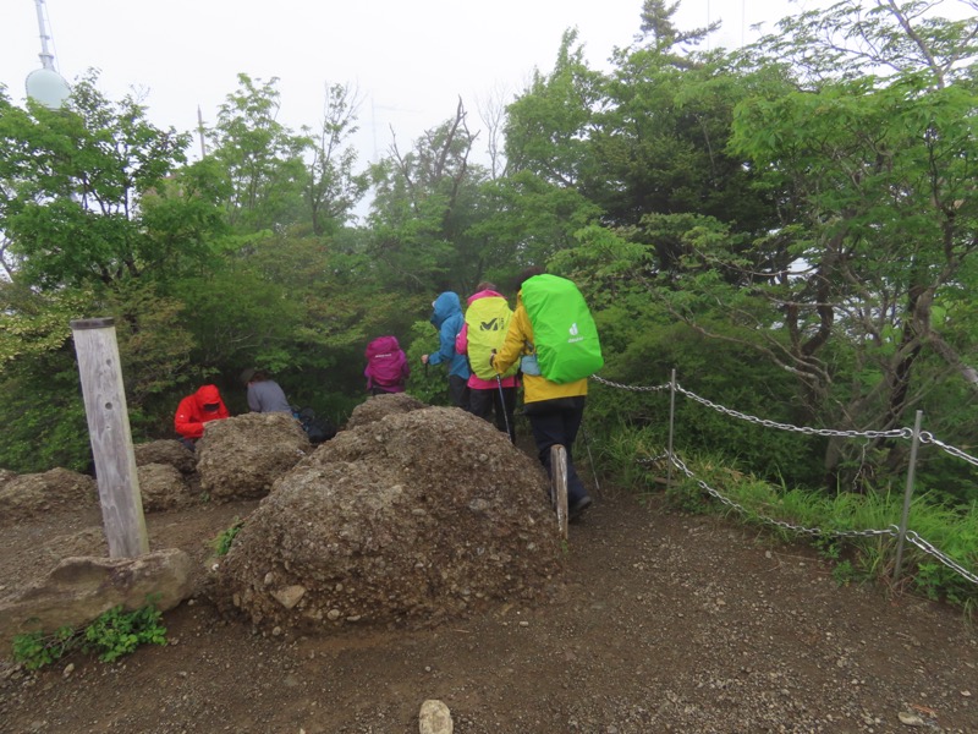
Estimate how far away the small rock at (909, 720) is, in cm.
215.6
